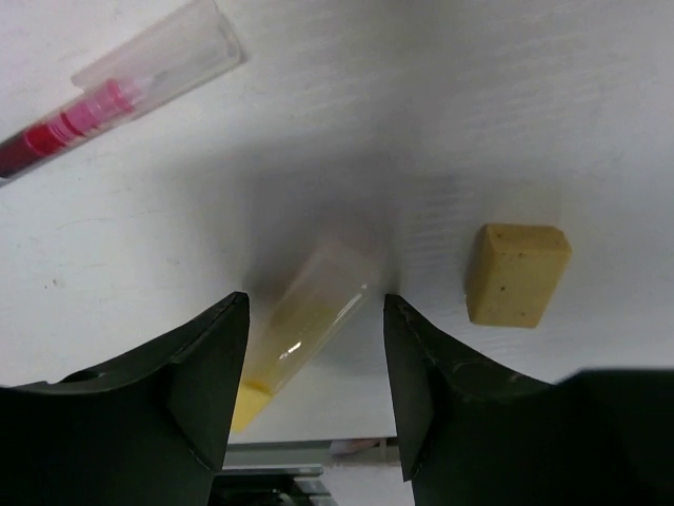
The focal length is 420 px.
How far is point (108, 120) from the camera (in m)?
0.112
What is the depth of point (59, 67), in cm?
10.6
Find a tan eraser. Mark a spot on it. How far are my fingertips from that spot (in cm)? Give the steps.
Where the fingertips would meet: at (314, 303), depth ~ 14.9 cm
Tan eraser: at (518, 274), depth ~ 12.2 cm
Ahead = object depth - fingertip depth = 12.2 - 14.9 = -2.7 cm
Right of the fingertips ~ 6.1 cm
Down from the fingertips ~ -1.2 cm
Straight-line distance = sqrt(ahead**2 + right**2 + down**2) = sqrt((-2.7)**2 + 6.1**2 + (-1.2)**2) = 6.8 cm
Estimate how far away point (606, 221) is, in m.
0.119
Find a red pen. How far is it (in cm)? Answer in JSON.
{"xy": [100, 100], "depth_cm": 10.8}
